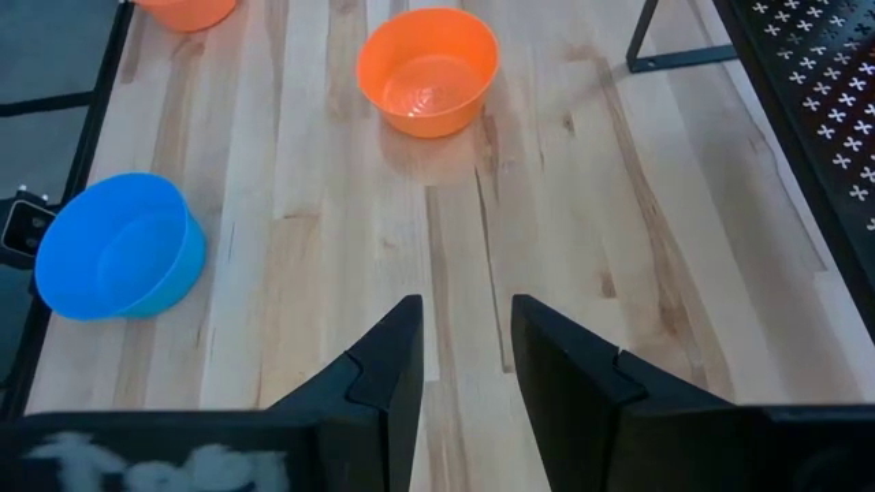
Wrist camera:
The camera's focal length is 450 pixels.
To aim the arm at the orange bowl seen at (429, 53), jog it 16 mm left and 76 mm up.
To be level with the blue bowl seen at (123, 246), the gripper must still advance 254 mm.
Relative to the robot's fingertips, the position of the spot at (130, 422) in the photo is lower.
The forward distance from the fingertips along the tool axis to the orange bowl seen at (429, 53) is 352 mm.
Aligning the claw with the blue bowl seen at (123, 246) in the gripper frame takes 276 mm left and 78 mm down.
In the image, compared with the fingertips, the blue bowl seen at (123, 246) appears higher.
